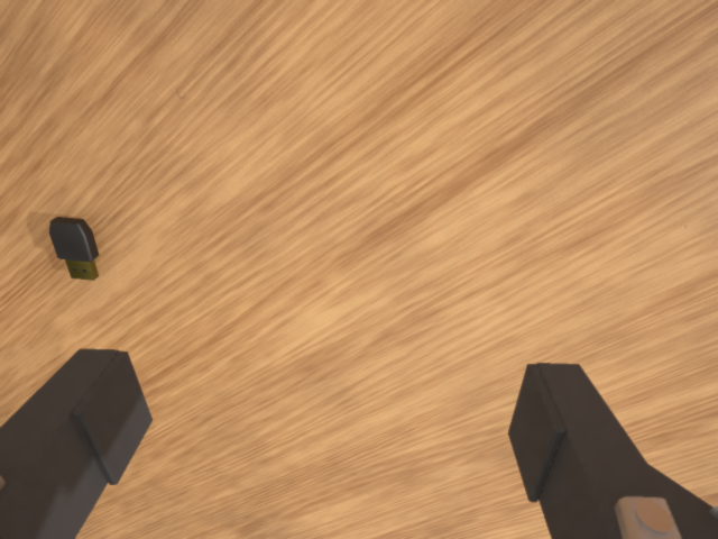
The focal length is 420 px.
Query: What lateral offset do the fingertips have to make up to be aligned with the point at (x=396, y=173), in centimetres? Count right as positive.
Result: +1.9
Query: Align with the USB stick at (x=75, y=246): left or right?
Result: left
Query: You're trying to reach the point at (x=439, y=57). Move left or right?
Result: right
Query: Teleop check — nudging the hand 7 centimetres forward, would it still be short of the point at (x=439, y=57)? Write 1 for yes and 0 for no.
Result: 1
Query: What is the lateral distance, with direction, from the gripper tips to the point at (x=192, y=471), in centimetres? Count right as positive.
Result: -11.7
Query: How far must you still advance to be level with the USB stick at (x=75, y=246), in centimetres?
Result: 10.4
